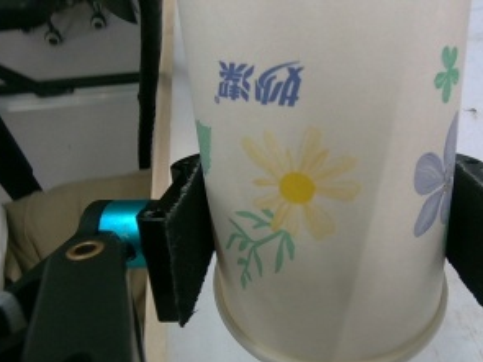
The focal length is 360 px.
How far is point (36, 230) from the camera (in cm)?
33.7
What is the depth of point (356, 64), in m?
0.065
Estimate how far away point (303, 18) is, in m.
0.062
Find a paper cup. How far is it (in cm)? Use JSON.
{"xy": [326, 77], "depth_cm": 6.5}
